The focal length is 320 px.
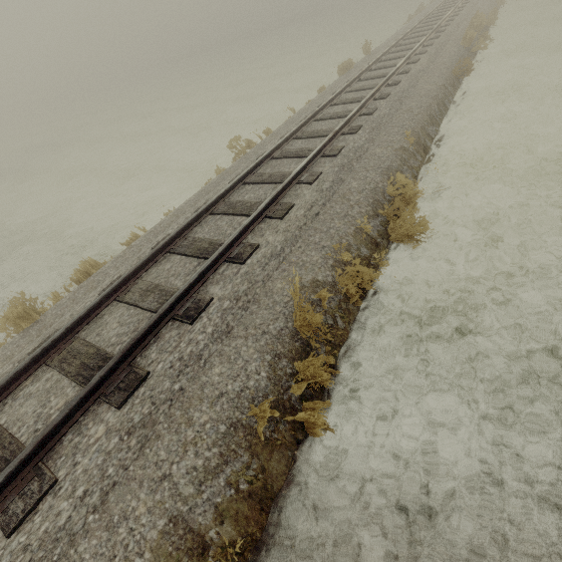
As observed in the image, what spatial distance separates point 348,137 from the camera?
8758 mm

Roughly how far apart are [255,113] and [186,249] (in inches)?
626

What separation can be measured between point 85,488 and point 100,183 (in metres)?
15.5

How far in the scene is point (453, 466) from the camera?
3.34 m

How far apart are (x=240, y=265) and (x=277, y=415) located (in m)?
2.77

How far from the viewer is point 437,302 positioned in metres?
5.11

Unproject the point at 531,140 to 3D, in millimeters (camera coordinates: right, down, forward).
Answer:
(6785, -3780, 8460)

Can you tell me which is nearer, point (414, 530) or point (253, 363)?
point (414, 530)

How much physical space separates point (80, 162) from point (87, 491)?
21.8m

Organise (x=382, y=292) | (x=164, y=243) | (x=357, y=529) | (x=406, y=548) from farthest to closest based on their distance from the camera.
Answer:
1. (x=164, y=243)
2. (x=382, y=292)
3. (x=357, y=529)
4. (x=406, y=548)

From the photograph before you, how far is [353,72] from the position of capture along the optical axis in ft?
50.0

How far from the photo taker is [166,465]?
11.3ft

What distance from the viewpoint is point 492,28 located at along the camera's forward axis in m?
17.5

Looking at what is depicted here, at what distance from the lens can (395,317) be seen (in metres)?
5.10

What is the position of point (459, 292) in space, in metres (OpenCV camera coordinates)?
(2.96, 0.19, 5.16)

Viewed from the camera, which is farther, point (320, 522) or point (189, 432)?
point (189, 432)

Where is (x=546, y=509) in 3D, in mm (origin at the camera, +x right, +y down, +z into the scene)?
(2503, 2154, 2887)

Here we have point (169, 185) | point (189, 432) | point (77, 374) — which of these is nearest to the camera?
point (189, 432)

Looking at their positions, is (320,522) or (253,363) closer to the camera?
(320,522)

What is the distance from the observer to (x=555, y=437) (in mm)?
3298

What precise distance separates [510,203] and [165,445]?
771 cm
